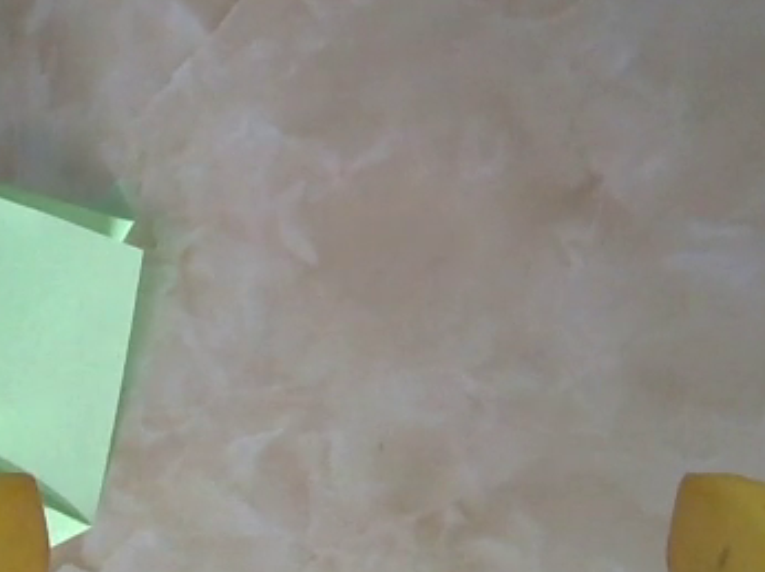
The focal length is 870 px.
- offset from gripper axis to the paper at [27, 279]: left 4.4 in / down 3.4 in
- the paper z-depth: 11.8 in
